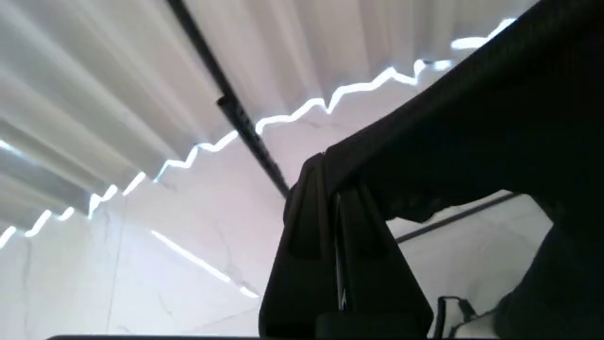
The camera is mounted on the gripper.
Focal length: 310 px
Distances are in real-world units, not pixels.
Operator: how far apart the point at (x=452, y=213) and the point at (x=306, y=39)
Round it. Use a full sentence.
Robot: As the crow flies, the point at (x=452, y=213) to the point at (x=306, y=39) is 0.84m.
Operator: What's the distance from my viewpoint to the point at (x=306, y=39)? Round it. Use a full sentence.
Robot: The z-distance from the camera to the point at (x=306, y=39) is 1.19m.
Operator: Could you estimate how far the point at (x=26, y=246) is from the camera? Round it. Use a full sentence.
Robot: The point at (x=26, y=246) appears at a camera distance of 1.47m.
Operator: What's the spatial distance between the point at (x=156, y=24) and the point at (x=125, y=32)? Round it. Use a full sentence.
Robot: The segment joining the point at (x=156, y=24) and the point at (x=125, y=32) has a length of 0.10m.
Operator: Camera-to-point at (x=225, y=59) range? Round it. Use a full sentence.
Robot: The point at (x=225, y=59) lies at roughly 1.18m from the camera.
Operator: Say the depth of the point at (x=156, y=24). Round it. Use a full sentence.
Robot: Along the camera's viewing axis, the point at (x=156, y=24) is 1.00m out.
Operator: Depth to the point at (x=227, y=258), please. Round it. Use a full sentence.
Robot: The z-distance from the camera to the point at (x=227, y=258) is 1.16m.
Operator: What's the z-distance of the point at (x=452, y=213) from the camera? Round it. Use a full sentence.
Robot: Along the camera's viewing axis, the point at (x=452, y=213) is 1.03m out.
